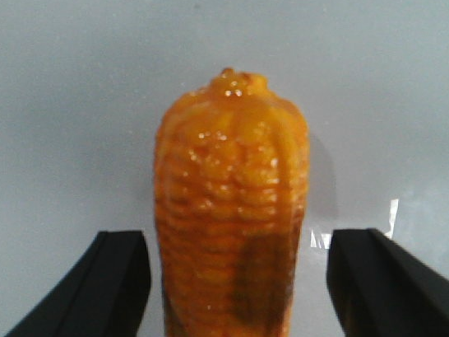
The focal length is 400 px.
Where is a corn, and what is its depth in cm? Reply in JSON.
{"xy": [232, 163], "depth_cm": 9.3}
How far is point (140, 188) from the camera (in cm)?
14.4
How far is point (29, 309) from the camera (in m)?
0.162
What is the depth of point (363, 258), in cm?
9.6
